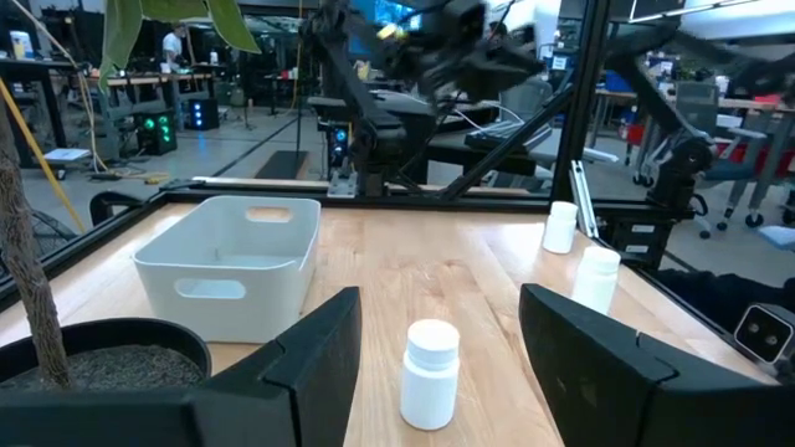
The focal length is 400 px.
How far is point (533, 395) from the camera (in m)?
0.339
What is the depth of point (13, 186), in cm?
13.7
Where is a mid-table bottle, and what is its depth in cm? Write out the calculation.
Location: (431, 374)
Opposite edges: (403, 372), (457, 377)
Apparent span = √((457 - 403)² + (377 - 372)²) = 54 px
Physical span ≈ 3.9 cm
Depth = focal length × physical span / apparent span = 400 × 3.9 / 54 = 28.9 cm
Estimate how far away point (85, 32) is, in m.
3.557
